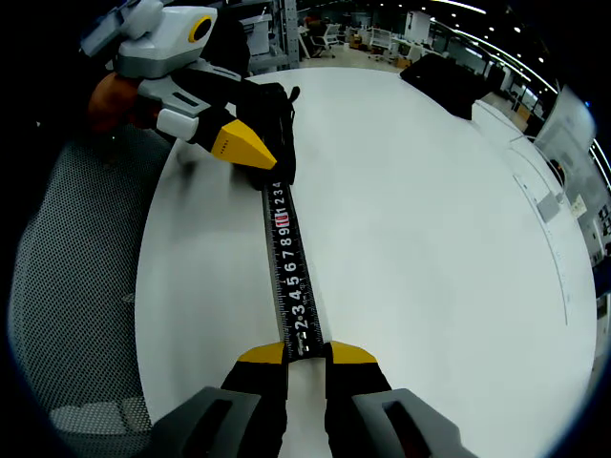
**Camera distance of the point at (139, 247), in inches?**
Roughly 6.8 in from the viewpoint.

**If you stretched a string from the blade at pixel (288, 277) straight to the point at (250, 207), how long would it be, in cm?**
Estimated: 8.5 cm.

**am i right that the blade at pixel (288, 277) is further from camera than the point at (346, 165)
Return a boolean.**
false

